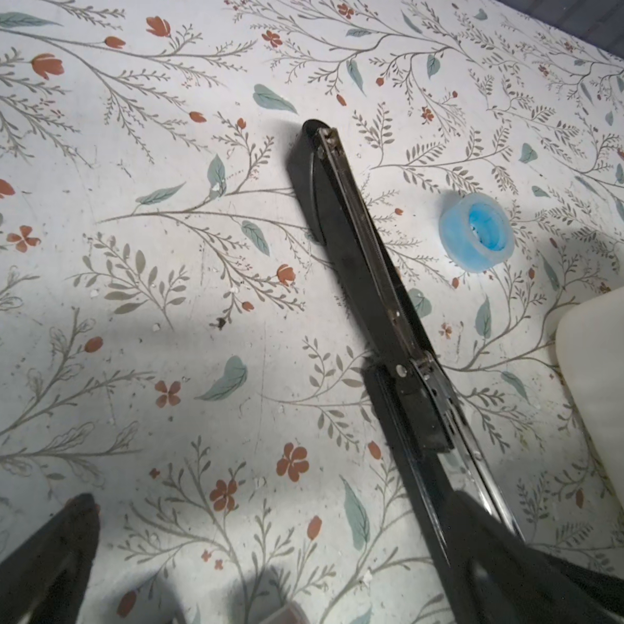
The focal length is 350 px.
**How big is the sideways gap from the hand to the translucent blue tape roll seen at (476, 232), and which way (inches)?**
6.0 inches to the right

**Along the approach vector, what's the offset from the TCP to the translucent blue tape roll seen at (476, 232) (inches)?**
~7.5 inches

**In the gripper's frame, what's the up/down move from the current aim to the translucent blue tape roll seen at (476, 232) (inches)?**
0.9 inches up

